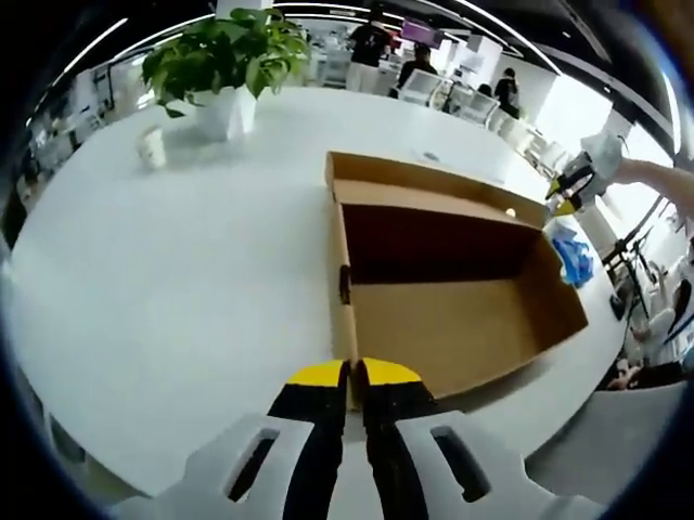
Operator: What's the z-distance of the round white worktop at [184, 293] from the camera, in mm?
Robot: 198 millimetres
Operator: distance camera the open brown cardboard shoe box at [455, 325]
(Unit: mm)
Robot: 234 millimetres
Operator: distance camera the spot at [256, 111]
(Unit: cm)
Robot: 52.0 centimetres
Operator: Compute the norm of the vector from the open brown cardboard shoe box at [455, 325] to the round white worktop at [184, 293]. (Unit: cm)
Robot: 30.4 centimetres
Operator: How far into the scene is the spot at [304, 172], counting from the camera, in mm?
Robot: 354 millimetres
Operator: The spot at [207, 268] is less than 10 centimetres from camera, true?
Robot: no
